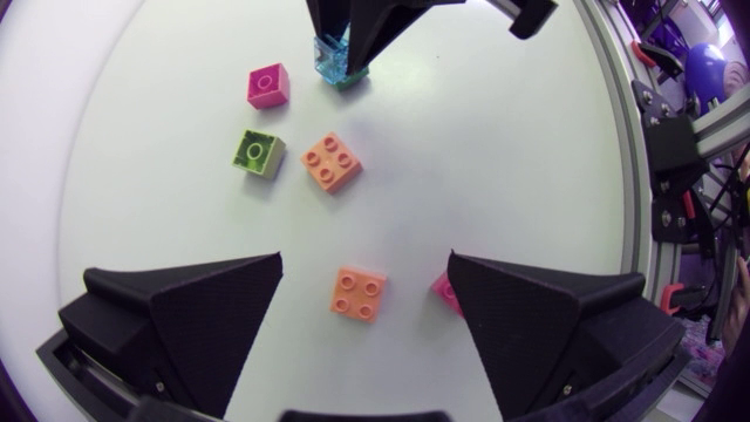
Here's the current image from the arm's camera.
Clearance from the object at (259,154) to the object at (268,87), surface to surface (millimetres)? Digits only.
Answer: 25
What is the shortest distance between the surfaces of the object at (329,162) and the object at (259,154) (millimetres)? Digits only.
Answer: 22
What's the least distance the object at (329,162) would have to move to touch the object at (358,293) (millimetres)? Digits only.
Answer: 49
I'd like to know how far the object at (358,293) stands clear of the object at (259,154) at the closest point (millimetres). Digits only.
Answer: 85
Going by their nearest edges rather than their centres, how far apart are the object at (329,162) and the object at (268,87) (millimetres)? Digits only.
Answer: 56
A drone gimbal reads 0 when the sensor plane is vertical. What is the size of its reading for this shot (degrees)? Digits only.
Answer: 82
